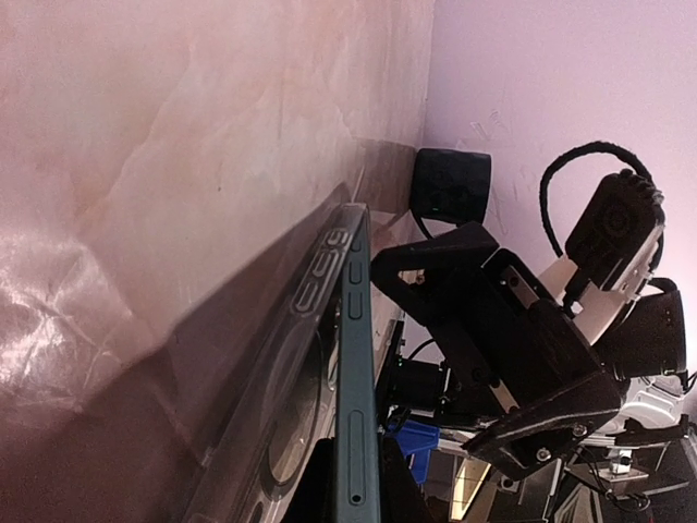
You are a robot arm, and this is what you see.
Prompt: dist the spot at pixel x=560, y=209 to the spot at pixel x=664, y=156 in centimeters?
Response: My estimate is 21.2 cm.

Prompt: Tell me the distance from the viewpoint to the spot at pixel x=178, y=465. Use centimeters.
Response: Approximately 6.1 cm.

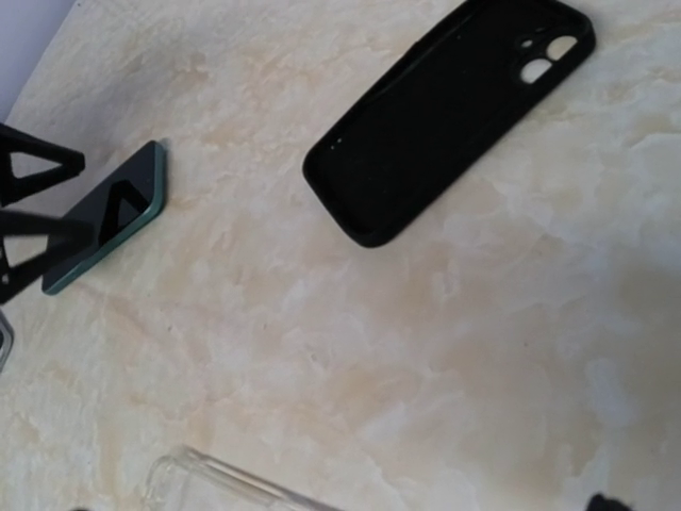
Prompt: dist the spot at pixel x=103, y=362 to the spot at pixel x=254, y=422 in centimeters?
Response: My estimate is 14.1 cm.

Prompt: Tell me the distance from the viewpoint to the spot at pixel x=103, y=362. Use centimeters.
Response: Approximately 33.6 cm.

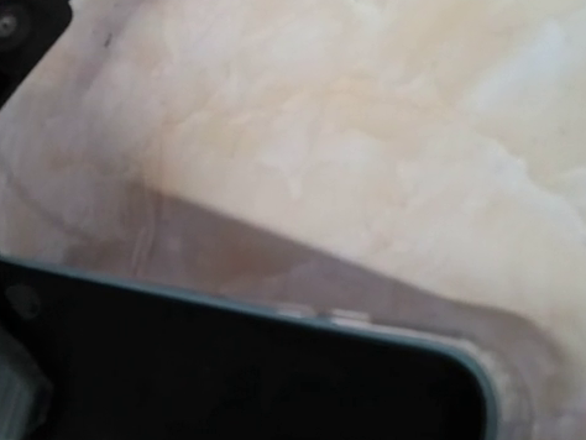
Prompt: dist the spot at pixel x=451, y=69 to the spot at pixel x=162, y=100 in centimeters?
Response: My estimate is 9.4 cm.

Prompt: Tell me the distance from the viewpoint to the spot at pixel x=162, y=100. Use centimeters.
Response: Approximately 18.7 cm.

